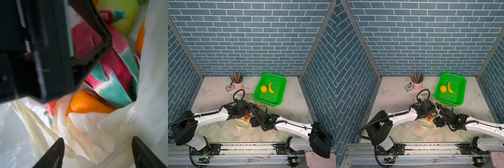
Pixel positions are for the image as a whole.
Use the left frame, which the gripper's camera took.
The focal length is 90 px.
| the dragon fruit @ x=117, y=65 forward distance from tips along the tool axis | 38 mm |
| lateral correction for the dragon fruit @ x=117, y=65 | Right |
